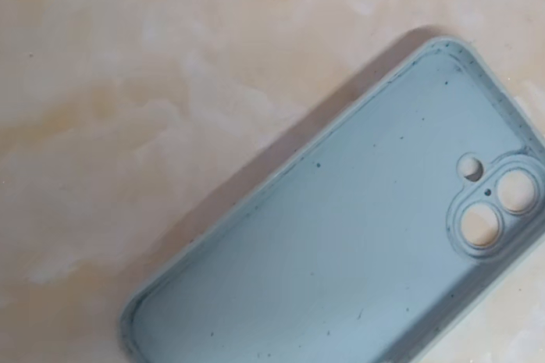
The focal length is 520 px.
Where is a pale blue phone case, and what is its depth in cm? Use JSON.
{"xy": [339, 286], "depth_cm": 17.9}
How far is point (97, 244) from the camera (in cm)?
17.3
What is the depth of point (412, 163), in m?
0.184
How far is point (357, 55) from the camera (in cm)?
18.5
